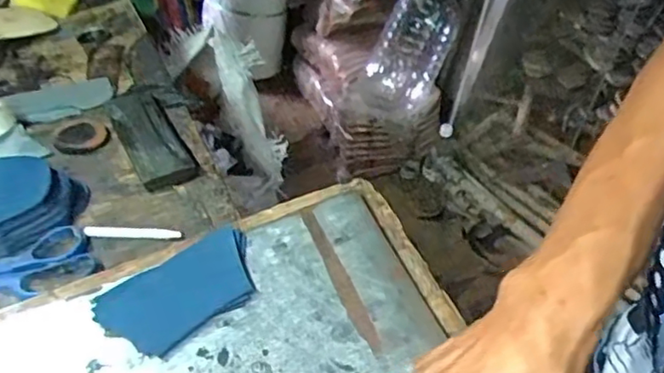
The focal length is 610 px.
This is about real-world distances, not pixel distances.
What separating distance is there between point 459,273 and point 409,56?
62.3cm

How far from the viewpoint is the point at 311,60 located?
6.859 ft

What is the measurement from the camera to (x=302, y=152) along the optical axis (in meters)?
1.952

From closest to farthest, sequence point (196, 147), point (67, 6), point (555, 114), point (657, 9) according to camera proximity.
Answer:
point (196, 147), point (67, 6), point (657, 9), point (555, 114)

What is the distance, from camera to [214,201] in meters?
0.582

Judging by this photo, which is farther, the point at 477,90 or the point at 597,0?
the point at 477,90

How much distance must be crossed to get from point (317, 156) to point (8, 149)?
1.340 metres

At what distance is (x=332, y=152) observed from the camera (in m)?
1.983

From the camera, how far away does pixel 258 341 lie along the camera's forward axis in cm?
43.4

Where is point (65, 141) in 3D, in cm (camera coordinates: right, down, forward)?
(-27.9, -4.7, 63.8)

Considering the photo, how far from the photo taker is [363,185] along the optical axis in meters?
0.537

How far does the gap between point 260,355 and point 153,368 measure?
0.245ft

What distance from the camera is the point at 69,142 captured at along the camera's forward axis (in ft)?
2.094

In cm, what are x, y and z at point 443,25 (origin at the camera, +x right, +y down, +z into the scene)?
(31.9, -45.9, 174.1)

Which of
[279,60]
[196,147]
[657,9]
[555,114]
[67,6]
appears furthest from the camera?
[279,60]

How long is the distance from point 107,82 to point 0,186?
0.784 ft

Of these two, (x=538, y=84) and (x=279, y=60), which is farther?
(x=279, y=60)

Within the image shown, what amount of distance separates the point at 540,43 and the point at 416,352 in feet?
4.822

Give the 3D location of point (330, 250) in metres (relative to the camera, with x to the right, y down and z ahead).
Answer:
(-0.001, 0.051, 0.486)

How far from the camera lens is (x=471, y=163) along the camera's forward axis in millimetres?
1747

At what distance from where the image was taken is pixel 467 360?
1.043 ft

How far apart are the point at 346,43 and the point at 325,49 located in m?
0.112
